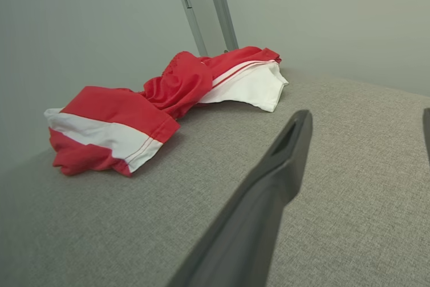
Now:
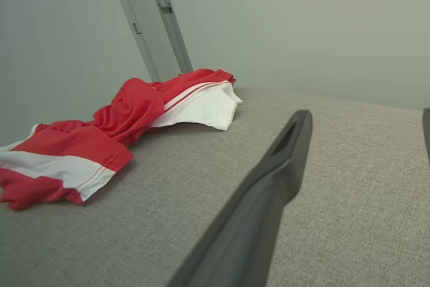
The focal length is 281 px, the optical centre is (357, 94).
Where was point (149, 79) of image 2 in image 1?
[197, 52]
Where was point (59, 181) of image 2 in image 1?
[108, 150]
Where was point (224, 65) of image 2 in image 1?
[268, 44]
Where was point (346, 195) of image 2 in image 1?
[401, 198]
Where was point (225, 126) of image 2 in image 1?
[271, 108]
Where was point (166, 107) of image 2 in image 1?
[214, 83]
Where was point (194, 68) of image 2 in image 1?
[241, 45]
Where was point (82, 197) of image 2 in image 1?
[130, 169]
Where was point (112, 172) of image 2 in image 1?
[159, 144]
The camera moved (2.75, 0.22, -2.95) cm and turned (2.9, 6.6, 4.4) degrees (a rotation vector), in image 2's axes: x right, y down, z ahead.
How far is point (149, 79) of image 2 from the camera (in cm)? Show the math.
Match in image 1: (197, 52)
Lens distortion: small
With the camera's turn undone = (197, 52) rotated by (-2.9, -6.6, -4.4) degrees = (149, 78)
Disparity in y = 78 - 79 = -1 px, too small to triangulate
Depth ≈ 83.7 cm
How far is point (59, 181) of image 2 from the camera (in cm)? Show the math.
Match in image 1: (108, 150)
Lens distortion: too large to triangulate
Depth ≈ 27.7 cm
